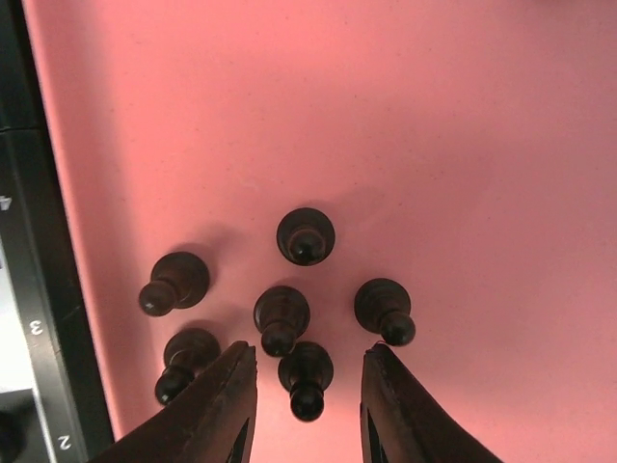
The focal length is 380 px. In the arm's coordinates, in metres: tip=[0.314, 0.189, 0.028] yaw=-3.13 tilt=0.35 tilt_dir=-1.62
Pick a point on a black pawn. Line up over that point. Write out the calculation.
Black pawn: pixel (382, 306)
Going straight down, the gripper lands at: (312, 351)
Offset right in the picture ≈ 0.018 m
Offset up in the picture ≈ 0.014 m
Picture right, in the arm's axes = (cos(yaw), sin(yaw)) = (cos(-3.13), sin(-3.13)) = (-1.000, -0.012)
Picture up, in the arm's axes = (-sin(yaw), cos(yaw)) = (0.012, -1.000)
Move = offset right * picture right + offset up * picture up = 0.018 * (-1.000, -0.012) + 0.014 * (0.012, -1.000) = (-0.018, -0.014) m
New position = tip + move = (0.314, 0.189) + (-0.018, -0.014) = (0.296, 0.175) m
Length of the move = sqrt((-0.018)^2 + (-0.014)^2) = 0.023 m
Already lined up (within 0.02 m)? 0.023 >= 0.02, so no
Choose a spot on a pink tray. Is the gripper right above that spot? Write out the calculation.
Pink tray: pixel (448, 127)
Going straight down, the gripper lands at: (312, 351)
Offset right in the picture ≈ 0.037 m
Offset up in the picture ≈ 0.061 m
Picture right, in the arm's axes = (cos(yaw), sin(yaw)) = (cos(-3.13), sin(-3.13)) = (-1.000, -0.012)
Picture up, in the arm's axes = (-sin(yaw), cos(yaw)) = (0.012, -1.000)
Move = offset right * picture right + offset up * picture up = 0.037 * (-1.000, -0.012) + 0.061 * (0.012, -1.000) = (-0.036, -0.061) m
New position = tip + move = (0.314, 0.189) + (-0.036, -0.061) = (0.278, 0.128) m
Length of the move = sqrt((-0.036)^2 + (-0.061)^2) = 0.071 m
Lined up (within 0.02 m)? 0.071 >= 0.02, so no
